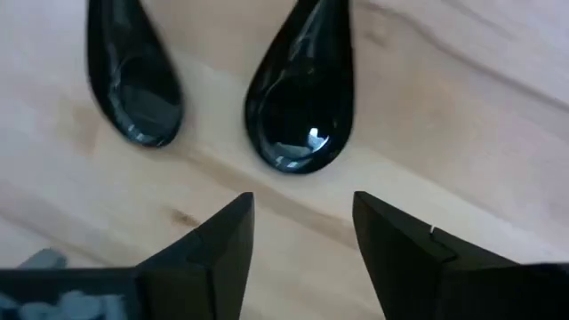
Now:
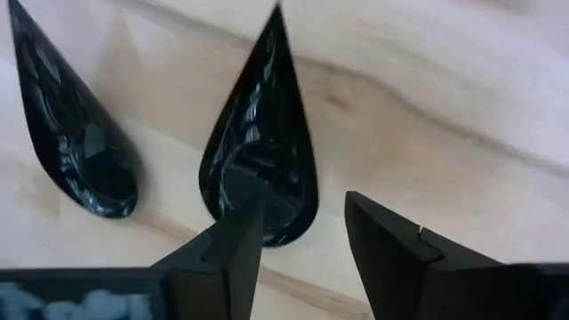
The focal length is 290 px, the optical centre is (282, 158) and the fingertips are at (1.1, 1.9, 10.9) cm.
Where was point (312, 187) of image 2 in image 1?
[348, 114]
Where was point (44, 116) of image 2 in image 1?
[104, 31]
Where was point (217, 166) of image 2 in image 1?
[262, 91]
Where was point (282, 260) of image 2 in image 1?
[306, 191]
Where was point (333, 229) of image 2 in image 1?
[362, 162]
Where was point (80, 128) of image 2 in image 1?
[131, 55]
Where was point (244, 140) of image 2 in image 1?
[289, 66]
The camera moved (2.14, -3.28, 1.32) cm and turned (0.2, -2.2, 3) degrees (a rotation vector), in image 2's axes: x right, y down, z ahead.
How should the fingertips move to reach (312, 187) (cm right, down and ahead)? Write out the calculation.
Match in image 1: (348, 114)
Lens distortion: small
Corrected for the turn = (348, 114) rotated by (-0.2, 2.2, -3) degrees = (357, 111)
Disparity in y = 111 - 187 = -76 px
Pixels from centre = 111 - 158 = -47 px
Depth = (focal length · move down - pixels from centre · move ahead) / disparity = (290 · (-3.28) - (-47) · 1.32) / (-76) = (-951.2 - (-62.04)) / (-76) = -889.16 / (-76) = 11.7 cm
Right of the camera = (x - centre x) · depth / focal length = (312 - 282) · 11.7 / 290 = 1.2 cm
Down from the camera = (y - centre y) · depth / focal length = (187 - 158) · 11.7 / 290 = 1.2 cm
Offset = (right, down, depth) - fingertips = (1.2, 1.2, 11.7) - (1.1, 1.9, 10.9) = (0.1, -0.7, 0.8) cm
If I closed now, would that point be between the fingertips? maybe
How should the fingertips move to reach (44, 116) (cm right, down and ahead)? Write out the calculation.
Match in image 1: (104, 31)
Lens distortion: small
Corrected for the turn = (104, 31) rotated by (-0.2, 2.2, -3) degrees = (113, 44)
Disparity in y = 44 - 116 = -72 px
Pixels from centre = 44 - 158 = -114 px
Depth = (focal length · move down - pixels from centre · move ahead) / disparity = (290 · (-3.28) - (-114) · 1.32) / (-72) = (-951.2 - (-150.48)) / (-72) = -800.72 / (-72) = 11.1 cm
Right of the camera ≈ -9.3 cm
Down from the camera ≈ -1.6 cm
Offset = (right, down, depth) - fingertips = (-9.3, -1.6, 11.1) - (1.1, 1.9, 10.9) = (-10.4, -3.5, 0.2) cm
If I closed now, would that point be between the fingertips? no
